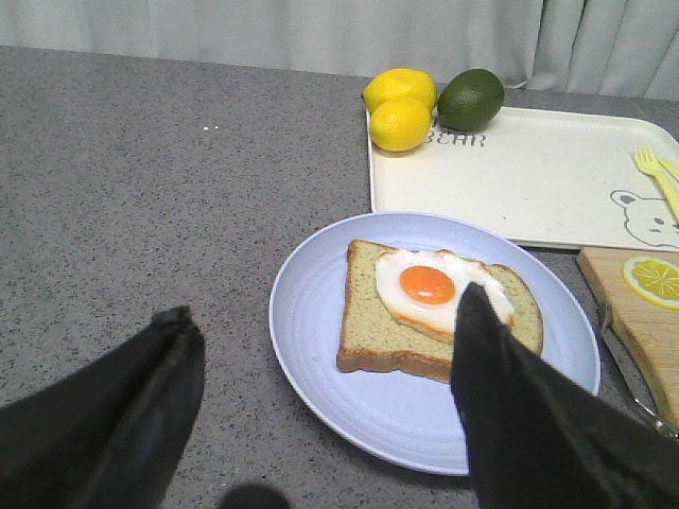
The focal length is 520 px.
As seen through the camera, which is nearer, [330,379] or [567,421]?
[567,421]

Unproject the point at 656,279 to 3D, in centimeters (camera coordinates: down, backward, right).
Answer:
(4.0, -42.7, 25.7)

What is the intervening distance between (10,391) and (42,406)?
0.309m

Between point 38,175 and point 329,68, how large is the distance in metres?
0.403

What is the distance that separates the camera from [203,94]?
0.652m

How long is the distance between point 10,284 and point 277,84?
41.9 cm

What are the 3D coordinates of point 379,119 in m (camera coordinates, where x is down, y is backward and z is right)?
(-0.120, -0.560, 0.042)

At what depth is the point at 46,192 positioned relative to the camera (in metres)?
0.476

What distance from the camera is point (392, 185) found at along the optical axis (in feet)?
1.751

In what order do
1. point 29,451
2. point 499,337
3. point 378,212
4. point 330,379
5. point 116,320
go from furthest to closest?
point 378,212 > point 116,320 > point 330,379 > point 499,337 > point 29,451

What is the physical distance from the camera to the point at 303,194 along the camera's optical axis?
510mm

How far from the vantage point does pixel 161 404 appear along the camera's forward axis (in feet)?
0.289

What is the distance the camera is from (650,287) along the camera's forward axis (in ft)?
1.375

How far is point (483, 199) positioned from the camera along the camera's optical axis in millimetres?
526

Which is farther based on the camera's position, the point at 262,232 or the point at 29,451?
the point at 262,232

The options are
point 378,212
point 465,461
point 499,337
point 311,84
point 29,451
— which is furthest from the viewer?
point 311,84

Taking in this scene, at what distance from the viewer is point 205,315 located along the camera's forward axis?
38.3 centimetres

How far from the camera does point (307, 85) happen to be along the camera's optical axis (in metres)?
0.701

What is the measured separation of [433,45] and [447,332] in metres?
0.496

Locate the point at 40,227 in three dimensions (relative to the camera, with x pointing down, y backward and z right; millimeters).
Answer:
(-3, -439, -251)

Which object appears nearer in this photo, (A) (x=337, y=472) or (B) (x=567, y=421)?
(B) (x=567, y=421)

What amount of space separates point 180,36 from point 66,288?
0.436 meters

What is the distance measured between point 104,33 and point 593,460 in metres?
0.779
